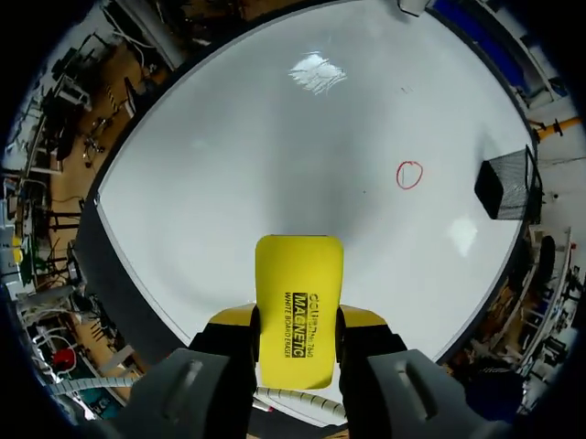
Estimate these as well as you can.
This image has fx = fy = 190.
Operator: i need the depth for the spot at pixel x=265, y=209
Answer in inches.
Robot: 7.4 in
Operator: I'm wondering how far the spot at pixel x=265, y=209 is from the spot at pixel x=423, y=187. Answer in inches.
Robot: 7.0 in
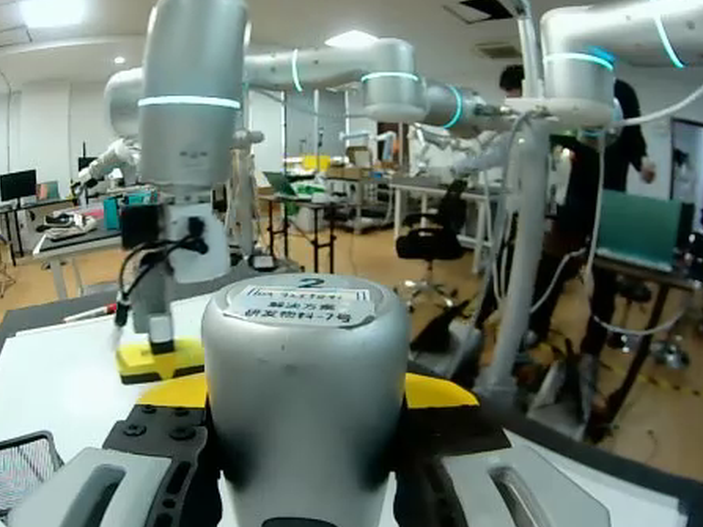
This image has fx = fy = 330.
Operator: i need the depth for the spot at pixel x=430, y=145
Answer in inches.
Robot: 140.6 in
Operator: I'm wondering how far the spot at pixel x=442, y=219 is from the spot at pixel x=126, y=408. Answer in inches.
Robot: 92.7 in
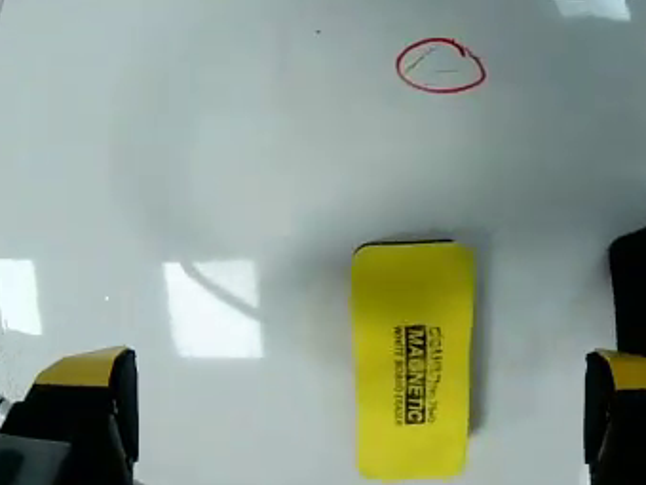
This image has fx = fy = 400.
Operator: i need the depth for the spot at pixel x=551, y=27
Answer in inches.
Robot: 6.3 in
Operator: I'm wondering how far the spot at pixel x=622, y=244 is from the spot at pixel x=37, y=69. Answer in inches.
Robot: 14.8 in
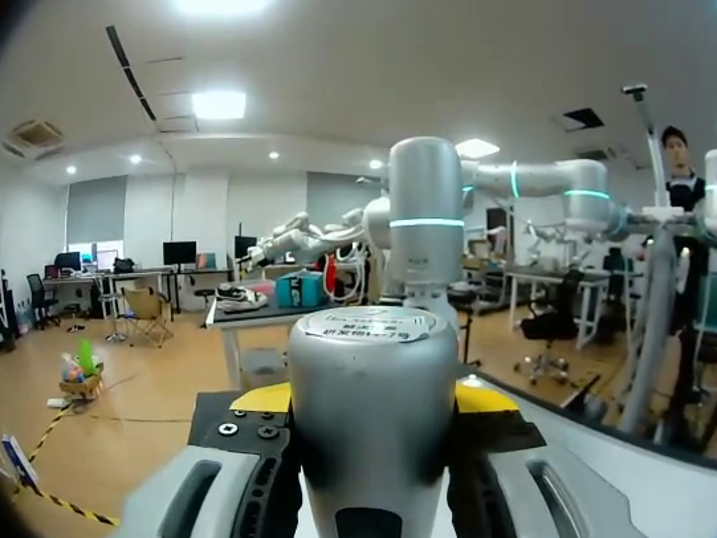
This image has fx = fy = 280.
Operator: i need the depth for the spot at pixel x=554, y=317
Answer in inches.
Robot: 72.7 in
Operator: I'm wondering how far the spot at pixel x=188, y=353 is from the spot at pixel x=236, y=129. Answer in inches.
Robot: 111.2 in
